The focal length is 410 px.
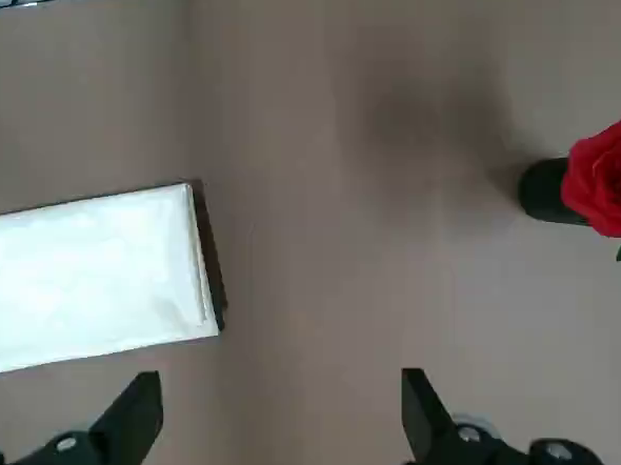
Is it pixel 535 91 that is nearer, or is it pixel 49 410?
pixel 535 91

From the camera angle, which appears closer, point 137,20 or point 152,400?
point 152,400

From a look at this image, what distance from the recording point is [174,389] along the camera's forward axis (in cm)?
65.8

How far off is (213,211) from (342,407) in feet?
1.235

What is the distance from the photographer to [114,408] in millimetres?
115

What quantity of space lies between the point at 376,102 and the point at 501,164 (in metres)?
0.215

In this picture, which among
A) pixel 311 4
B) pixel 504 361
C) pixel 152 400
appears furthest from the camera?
pixel 504 361

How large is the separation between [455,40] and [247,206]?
401 mm

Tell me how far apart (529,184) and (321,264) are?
0.329 m

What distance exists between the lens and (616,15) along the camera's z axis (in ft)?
1.982

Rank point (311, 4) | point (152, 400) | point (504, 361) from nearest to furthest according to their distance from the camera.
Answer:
point (152, 400), point (311, 4), point (504, 361)

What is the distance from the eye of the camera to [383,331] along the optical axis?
648 millimetres

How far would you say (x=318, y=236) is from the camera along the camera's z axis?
0.634 m

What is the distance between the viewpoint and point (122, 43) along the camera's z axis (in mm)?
606

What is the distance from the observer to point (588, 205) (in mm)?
324

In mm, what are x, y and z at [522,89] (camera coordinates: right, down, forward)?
(321, -216, 613)

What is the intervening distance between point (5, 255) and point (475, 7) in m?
0.814

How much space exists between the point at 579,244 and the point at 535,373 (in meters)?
0.218

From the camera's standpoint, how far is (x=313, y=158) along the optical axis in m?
0.622

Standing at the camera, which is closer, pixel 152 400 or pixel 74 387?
pixel 152 400

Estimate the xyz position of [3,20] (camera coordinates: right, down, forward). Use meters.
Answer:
(-0.460, -0.318, 0.603)

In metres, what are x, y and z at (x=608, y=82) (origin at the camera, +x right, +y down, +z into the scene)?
(0.451, -0.227, 0.613)

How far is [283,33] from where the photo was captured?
605mm
